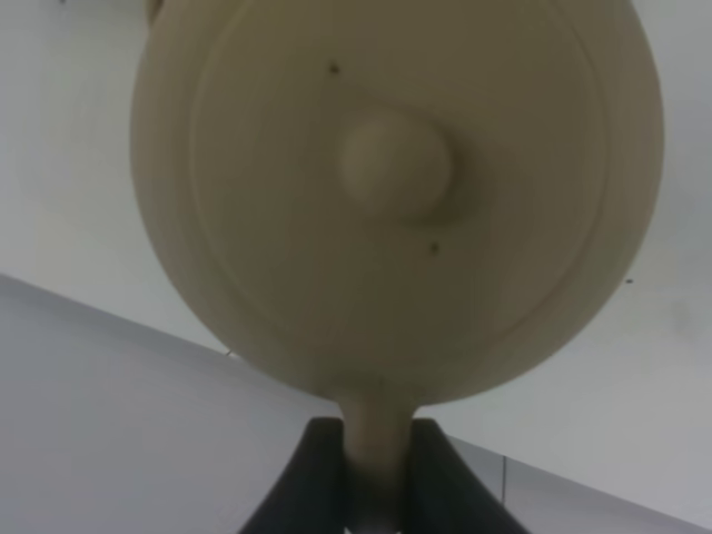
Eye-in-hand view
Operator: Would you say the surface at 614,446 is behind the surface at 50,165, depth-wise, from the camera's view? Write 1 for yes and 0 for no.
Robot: 1
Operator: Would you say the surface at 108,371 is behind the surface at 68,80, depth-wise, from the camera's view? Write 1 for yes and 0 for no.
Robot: 1
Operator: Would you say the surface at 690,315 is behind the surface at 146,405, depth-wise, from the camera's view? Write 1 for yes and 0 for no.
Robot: 0
